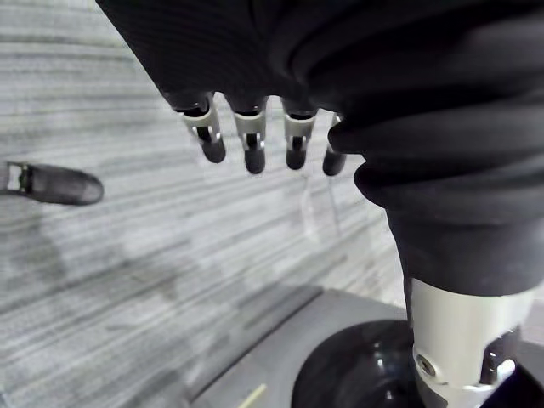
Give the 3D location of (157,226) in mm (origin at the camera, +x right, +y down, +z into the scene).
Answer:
(-285, 32, 600)

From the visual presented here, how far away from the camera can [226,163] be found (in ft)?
2.34

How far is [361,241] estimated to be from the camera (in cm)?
114.4

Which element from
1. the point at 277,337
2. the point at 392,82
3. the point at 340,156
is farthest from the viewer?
the point at 277,337

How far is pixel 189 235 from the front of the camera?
64.6 cm

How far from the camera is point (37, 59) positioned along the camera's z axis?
0.47 metres

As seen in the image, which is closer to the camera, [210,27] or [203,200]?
[210,27]

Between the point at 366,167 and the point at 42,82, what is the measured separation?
0.65 m

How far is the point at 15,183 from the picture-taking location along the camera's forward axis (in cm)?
44.8

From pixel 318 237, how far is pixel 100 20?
831mm

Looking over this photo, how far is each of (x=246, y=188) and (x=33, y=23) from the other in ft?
1.77

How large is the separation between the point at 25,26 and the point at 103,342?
61.7 centimetres

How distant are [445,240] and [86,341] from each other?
669 mm

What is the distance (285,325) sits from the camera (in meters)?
0.79

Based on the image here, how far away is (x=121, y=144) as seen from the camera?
55.4 centimetres

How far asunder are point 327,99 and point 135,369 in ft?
2.32

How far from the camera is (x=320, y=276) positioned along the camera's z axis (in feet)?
3.16

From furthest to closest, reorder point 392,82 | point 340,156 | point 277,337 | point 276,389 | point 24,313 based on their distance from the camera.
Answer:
1. point 277,337
2. point 276,389
3. point 24,313
4. point 340,156
5. point 392,82

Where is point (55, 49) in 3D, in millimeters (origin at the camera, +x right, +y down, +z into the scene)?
(-426, -309, 482)

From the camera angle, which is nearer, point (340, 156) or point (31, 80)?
point (340, 156)

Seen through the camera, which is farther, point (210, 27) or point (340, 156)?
point (340, 156)

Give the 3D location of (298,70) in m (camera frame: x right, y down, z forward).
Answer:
(0.005, -0.040, 0.072)

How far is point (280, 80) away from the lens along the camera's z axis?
8.9 centimetres
